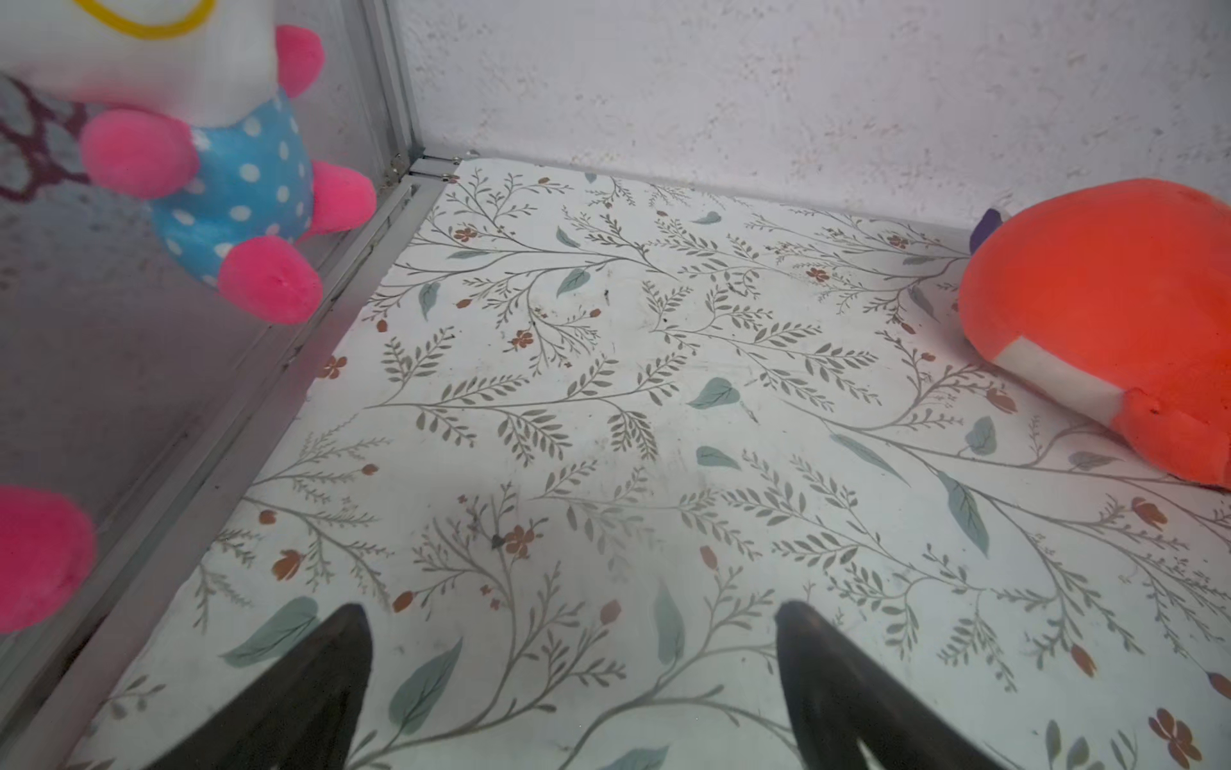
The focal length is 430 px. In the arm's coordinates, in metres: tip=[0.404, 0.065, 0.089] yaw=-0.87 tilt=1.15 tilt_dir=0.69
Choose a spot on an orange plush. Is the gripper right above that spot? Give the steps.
Orange plush: at (1096, 284)
Going straight down, the gripper lands at: (579, 675)
Error right in the image ~ 0.234 m
Error up in the image ~ 0.135 m
Image right, in the arm's axes = (cos(yaw), sin(yaw)) = (cos(-0.87), sin(-0.87)) = (0.645, -0.764)
Image up, in the arm's axes = (-sin(yaw), cos(yaw)) = (0.764, 0.645)
Move = error right * image right + error up * image up = 0.234 * (0.645, -0.764) + 0.135 * (0.764, 0.645) = (0.254, -0.092) m
Target = tip + move = (0.404, 0.065) + (0.254, -0.092) = (0.658, -0.027) m
Length of the move = sqrt(0.254**2 + (-0.092)**2) = 0.270 m
Lined up (within 0.02 m)? 0.270 >= 0.02, so no
